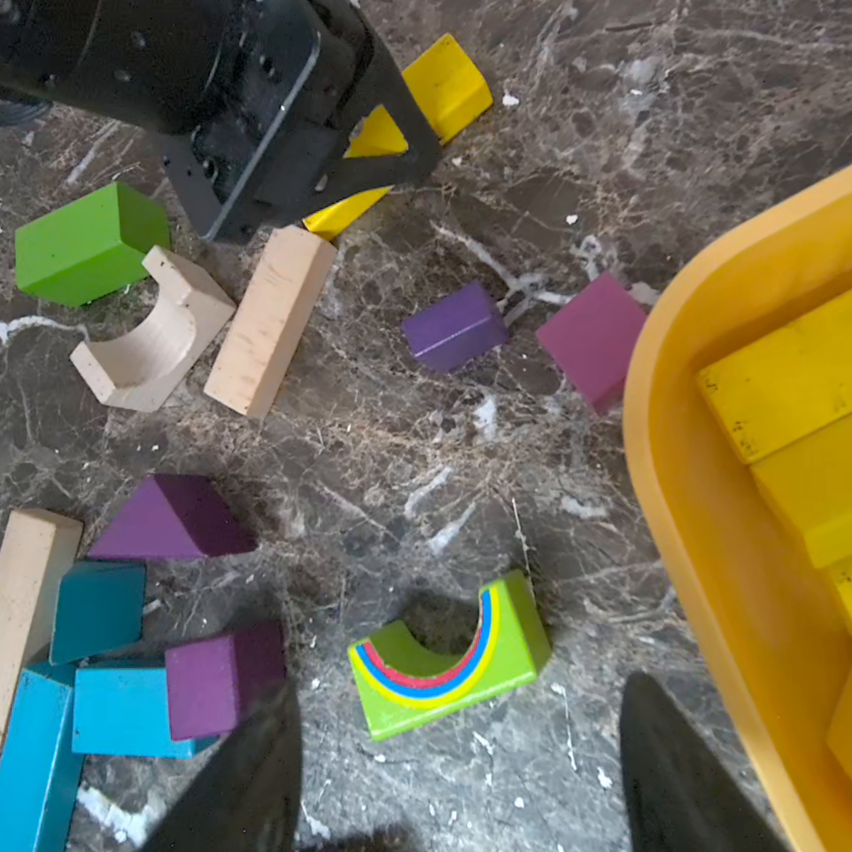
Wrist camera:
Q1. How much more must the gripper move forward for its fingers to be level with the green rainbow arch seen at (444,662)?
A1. 2.9 in

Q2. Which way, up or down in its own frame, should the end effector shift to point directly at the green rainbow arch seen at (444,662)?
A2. Down

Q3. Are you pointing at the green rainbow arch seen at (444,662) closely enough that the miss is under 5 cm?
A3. No

